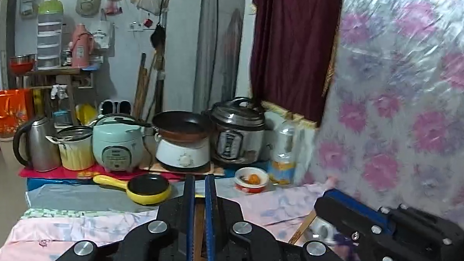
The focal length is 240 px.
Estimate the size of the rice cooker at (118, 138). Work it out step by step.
Physical span ≈ 22.6 cm
Opposite edges: (118, 114), (118, 171)
Apparent span = 171 − 114 = 57 px
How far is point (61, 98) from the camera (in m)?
1.724
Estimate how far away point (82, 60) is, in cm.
179.6
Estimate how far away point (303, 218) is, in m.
0.643
